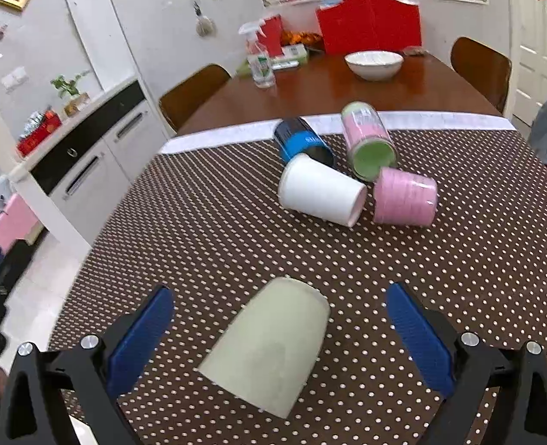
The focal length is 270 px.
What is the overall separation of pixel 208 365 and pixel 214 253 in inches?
7.46

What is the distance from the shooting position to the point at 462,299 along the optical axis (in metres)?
0.215

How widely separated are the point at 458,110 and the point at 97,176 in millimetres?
1458

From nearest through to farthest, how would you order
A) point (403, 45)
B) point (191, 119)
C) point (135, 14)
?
point (191, 119) < point (403, 45) < point (135, 14)

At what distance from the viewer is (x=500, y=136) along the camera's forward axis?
348 millimetres

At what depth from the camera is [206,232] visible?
37.7cm

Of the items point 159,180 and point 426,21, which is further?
point 426,21

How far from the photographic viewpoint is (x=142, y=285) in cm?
33.9

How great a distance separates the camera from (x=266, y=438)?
0.179m

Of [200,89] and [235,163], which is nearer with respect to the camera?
[235,163]

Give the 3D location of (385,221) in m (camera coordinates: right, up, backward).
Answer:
(0.127, 0.000, -0.284)

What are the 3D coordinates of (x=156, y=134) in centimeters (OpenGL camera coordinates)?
(-75.2, 55.6, -151.8)

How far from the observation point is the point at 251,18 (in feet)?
3.266

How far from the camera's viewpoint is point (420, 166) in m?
0.355

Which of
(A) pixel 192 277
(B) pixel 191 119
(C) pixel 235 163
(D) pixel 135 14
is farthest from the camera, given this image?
(D) pixel 135 14

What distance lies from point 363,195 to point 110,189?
132.1cm

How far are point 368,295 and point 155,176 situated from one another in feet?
1.600

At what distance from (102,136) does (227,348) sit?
4.528 ft

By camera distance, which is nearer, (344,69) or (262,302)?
(262,302)

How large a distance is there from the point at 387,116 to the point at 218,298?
45.7cm

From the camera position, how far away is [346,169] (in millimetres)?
392

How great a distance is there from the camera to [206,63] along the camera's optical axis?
1215mm

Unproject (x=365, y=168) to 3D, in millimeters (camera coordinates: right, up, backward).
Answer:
(127, 74, -348)
